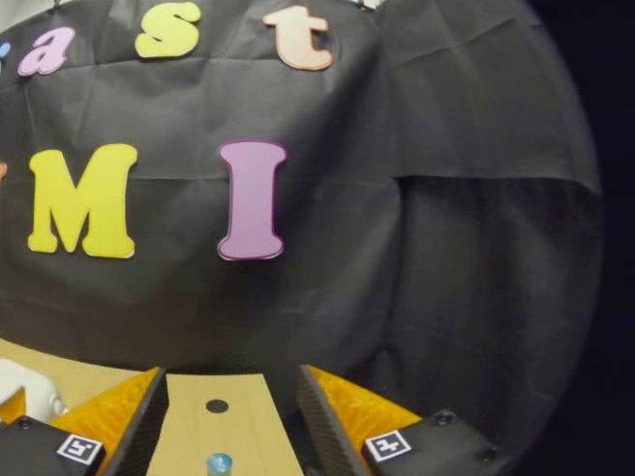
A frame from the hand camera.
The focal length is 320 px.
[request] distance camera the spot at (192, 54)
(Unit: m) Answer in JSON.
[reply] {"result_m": 0.672}
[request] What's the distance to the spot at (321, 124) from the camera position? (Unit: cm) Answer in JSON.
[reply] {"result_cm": 77.8}
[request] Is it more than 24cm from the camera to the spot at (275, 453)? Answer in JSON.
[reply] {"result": true}
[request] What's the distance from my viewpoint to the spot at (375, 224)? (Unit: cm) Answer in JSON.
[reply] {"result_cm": 86.8}
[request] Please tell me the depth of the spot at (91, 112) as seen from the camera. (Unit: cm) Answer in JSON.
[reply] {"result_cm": 60.1}
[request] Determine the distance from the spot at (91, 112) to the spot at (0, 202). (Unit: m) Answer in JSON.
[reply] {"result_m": 0.405}
